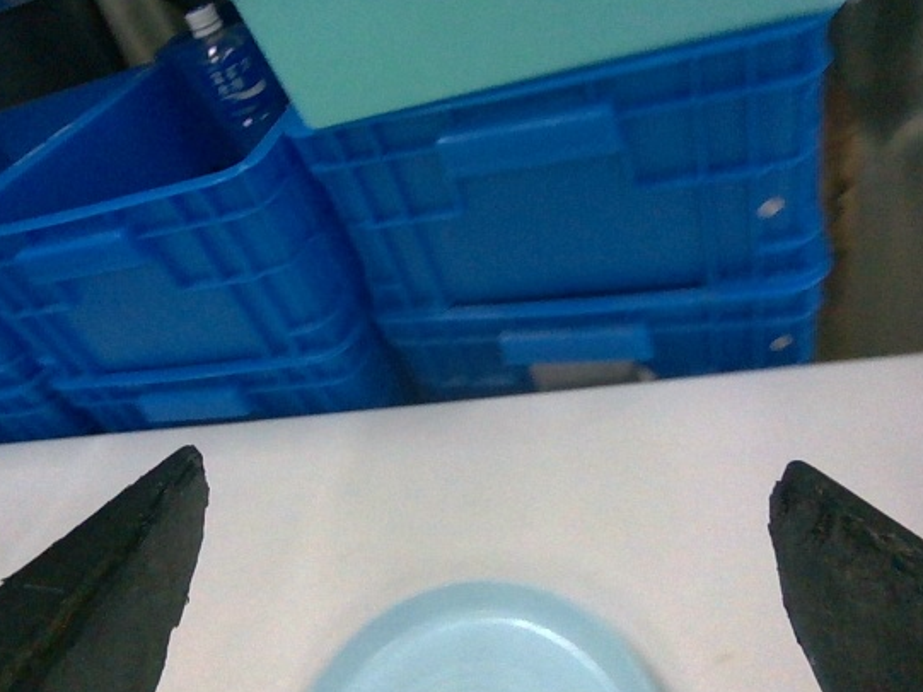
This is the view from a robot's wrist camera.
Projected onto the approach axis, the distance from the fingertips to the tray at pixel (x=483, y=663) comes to 13 centimetres.
